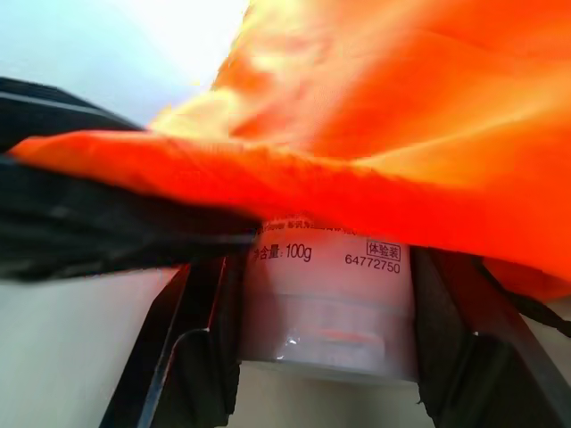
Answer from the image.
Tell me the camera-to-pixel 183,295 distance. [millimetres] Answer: approx. 64 millimeters
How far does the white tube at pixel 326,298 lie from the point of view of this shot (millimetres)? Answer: approx. 67 millimeters
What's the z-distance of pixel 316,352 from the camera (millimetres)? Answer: approx. 63 millimeters
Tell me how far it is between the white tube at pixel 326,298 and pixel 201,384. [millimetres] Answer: approx. 27 millimeters
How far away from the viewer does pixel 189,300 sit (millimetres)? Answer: approx. 64 millimeters
